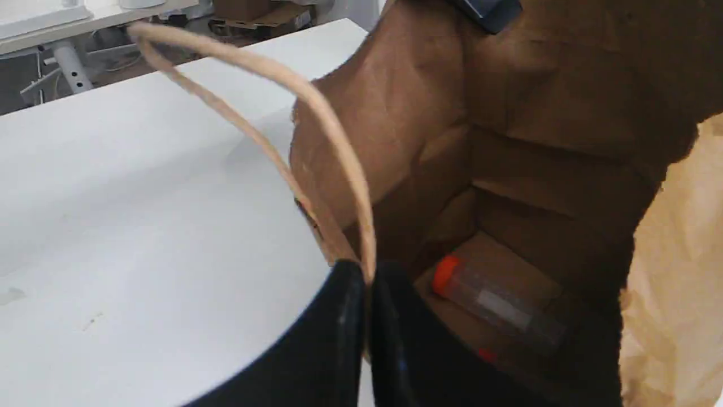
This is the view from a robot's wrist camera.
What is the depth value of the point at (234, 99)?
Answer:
86.8 cm.
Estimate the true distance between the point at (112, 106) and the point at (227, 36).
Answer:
266.2 cm.
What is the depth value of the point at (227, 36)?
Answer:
338.7 cm.
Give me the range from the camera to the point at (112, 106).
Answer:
88.7 cm.
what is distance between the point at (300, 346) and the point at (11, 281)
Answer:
64.3 cm.
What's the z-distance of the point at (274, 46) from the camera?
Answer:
103.6 cm.
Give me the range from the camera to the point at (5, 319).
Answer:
53.8 cm.
